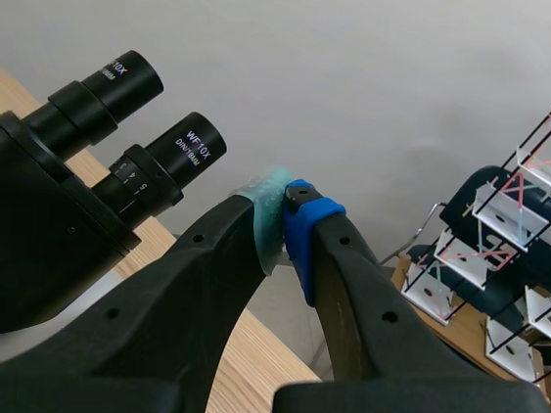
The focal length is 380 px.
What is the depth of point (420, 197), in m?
1.452
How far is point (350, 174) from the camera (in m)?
1.371
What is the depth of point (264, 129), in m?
1.220
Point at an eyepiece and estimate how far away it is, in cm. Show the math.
Position in the image: (173, 157)
Opposite edges: (140, 146), (182, 188)
Apparent span = sqrt((182 - 140)**2 + (188 - 146)**2) = 59 px
True span ~ 2.8 cm
Depth = focal length * true span / apparent span = 380 * 2.8 / 59 = 18.0 cm
